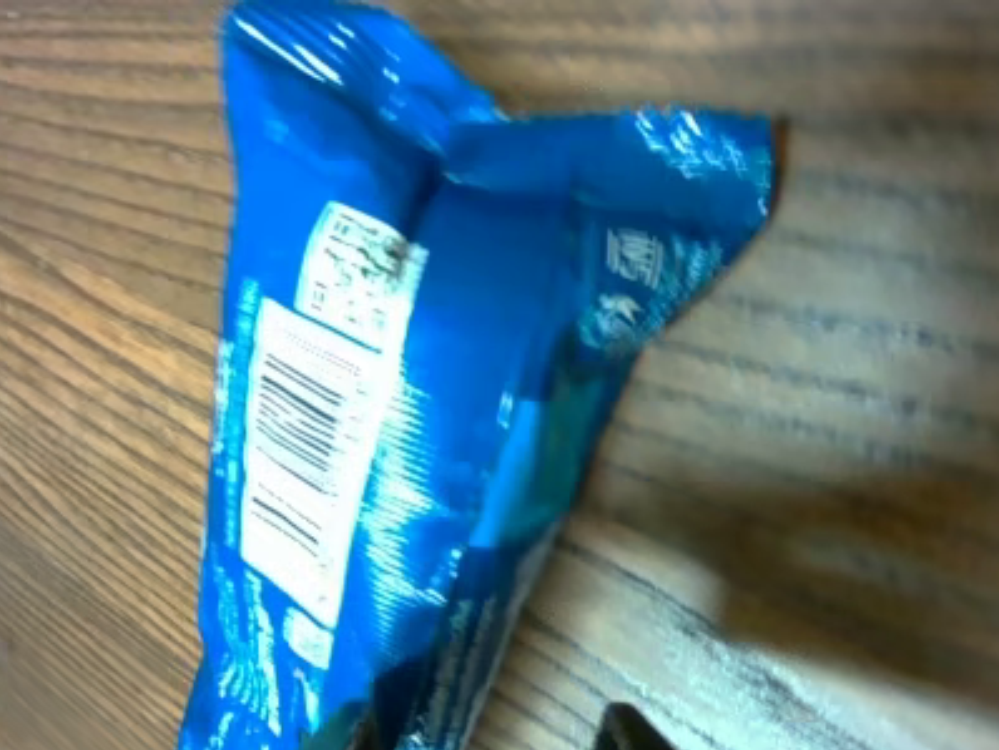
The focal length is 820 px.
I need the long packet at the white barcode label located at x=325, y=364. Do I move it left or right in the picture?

left

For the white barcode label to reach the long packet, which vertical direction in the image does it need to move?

up

